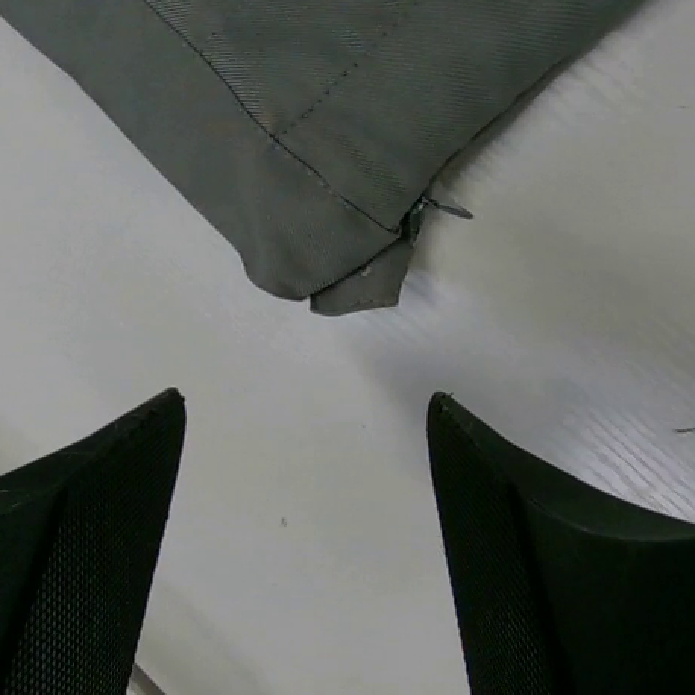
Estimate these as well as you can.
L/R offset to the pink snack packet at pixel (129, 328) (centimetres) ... no pink snack packet visible
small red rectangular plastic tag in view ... no
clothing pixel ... (330, 58)
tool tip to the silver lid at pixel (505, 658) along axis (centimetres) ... not visible
